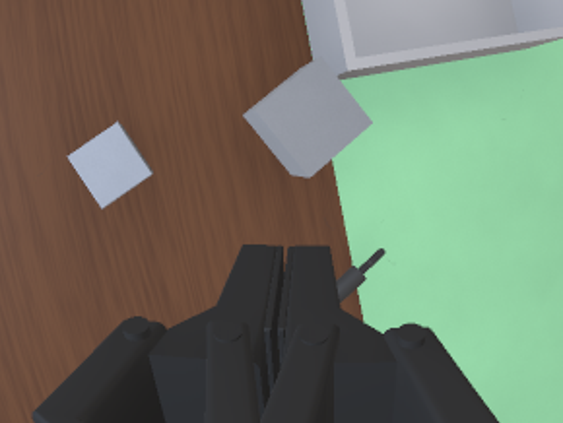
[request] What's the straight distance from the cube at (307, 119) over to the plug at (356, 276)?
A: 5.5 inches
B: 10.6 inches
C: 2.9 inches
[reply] C
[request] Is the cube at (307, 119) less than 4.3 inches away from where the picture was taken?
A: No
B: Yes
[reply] A
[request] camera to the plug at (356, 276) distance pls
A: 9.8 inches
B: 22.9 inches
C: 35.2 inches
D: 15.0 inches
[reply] A
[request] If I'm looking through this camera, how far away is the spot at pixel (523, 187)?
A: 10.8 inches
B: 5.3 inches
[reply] A
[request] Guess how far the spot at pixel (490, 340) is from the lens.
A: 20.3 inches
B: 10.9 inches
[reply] B
